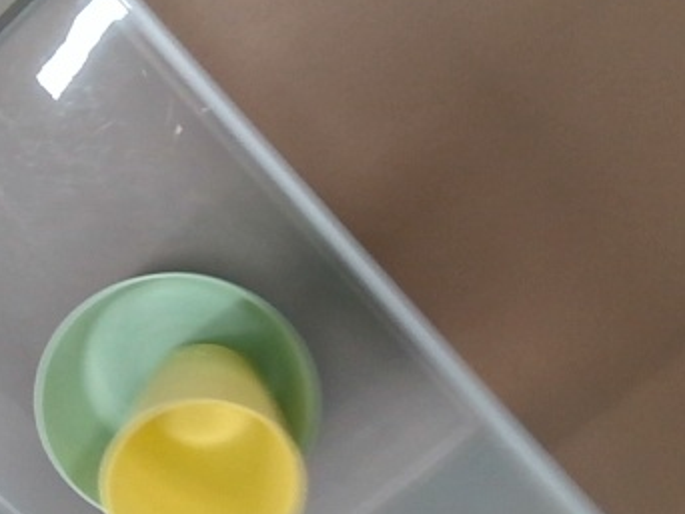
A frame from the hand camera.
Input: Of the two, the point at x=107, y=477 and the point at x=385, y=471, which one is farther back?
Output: the point at x=385, y=471
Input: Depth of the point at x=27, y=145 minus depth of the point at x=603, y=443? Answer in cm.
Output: -7.8 cm
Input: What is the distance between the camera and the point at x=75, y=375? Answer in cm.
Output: 35.1 cm
